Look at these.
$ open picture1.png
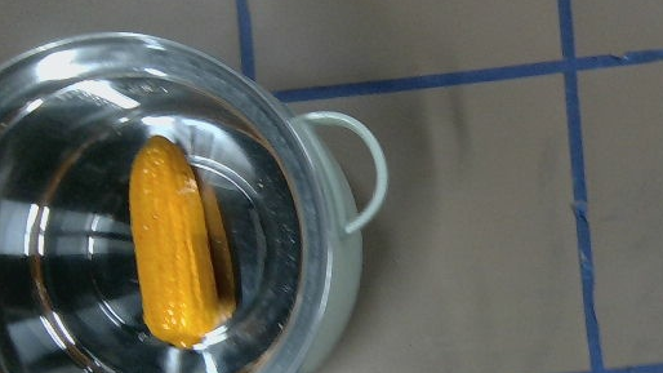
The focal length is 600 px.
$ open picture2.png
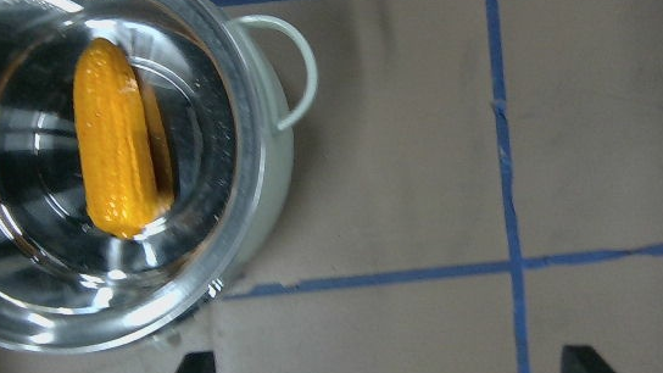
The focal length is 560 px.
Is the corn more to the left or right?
Left.
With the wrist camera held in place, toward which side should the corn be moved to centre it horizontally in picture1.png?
Right.
